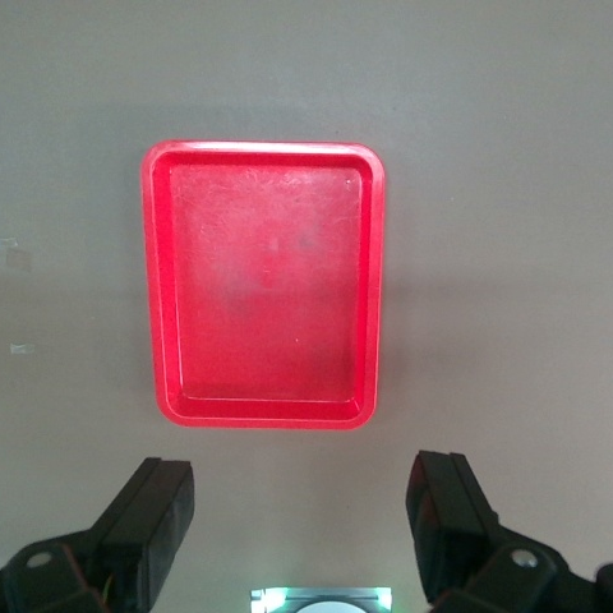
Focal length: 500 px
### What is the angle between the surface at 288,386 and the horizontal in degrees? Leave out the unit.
0

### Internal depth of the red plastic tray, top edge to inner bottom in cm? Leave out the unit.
2.8

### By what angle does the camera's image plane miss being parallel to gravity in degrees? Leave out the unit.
76

